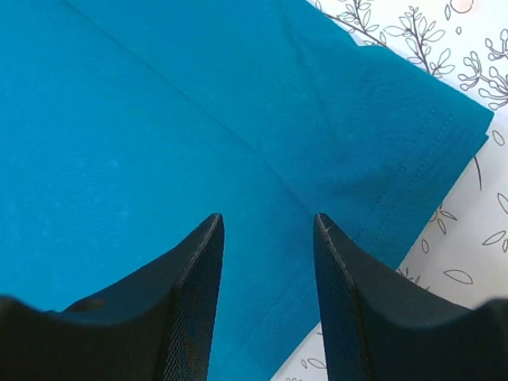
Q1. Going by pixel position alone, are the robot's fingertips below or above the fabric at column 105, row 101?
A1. The robot's fingertips appear below the fabric at column 105, row 101 in the picture.

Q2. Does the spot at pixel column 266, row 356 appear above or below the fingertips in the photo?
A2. The spot at pixel column 266, row 356 appears below the fingertips in the photo.

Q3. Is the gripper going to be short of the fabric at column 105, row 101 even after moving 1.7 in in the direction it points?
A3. yep

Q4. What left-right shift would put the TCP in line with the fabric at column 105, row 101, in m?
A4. About 0.090 m to the left.

